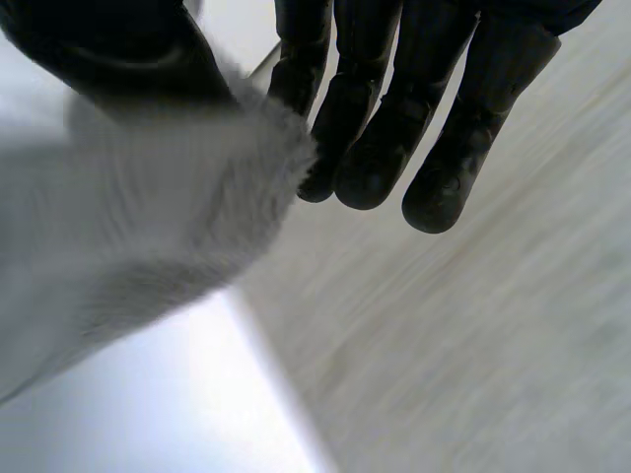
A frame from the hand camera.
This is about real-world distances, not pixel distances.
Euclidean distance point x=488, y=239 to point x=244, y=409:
40.8 cm.
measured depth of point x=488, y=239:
52.6 cm.
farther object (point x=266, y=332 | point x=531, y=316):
Point x=266, y=332.
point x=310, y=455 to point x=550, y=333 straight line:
36.4 cm.
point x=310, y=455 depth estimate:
55.6 cm.
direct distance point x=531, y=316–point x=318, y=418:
33.2 cm.
